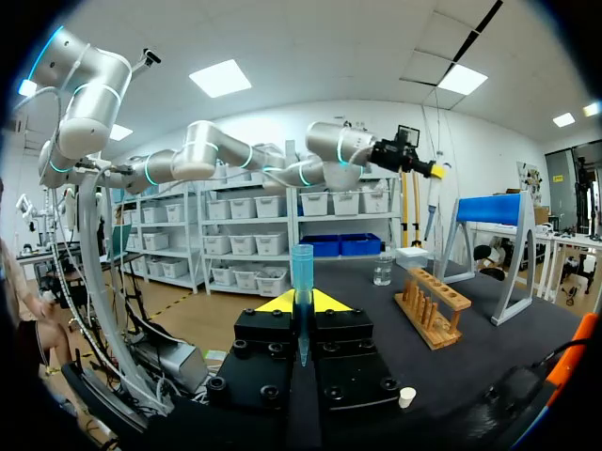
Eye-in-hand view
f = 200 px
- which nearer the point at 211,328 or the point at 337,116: point at 211,328
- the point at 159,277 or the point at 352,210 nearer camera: point at 352,210
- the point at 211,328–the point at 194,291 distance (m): 0.99
